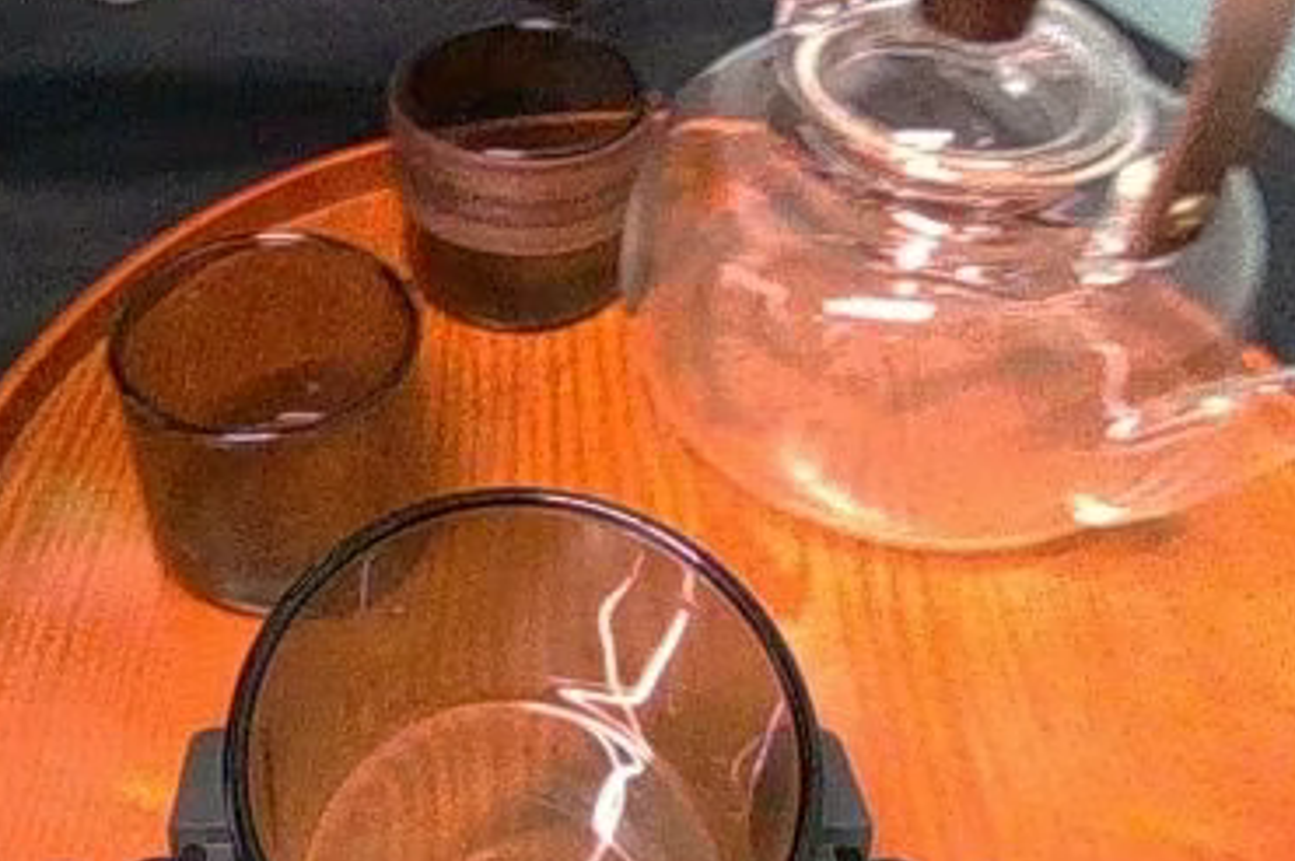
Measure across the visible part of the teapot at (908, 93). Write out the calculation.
Physical span ≈ 13.7 cm
Edges: (657, 136), (1285, 29)
Span in the image = sqrt((1285 - 657)^2 + (136 - 29)^2) = 637 px
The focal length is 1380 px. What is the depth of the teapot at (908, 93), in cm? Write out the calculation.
Depth = focal length * physical span / span in the image = 1380 * 13.7 / 637 = 29.7 cm
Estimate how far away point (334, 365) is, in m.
0.331
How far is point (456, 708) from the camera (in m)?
0.201
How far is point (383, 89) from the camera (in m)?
0.472
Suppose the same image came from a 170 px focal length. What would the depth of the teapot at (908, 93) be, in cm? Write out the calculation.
Depth = focal length * physical span / span in the image = 170 * 13.7 / 637 = 3.7 cm
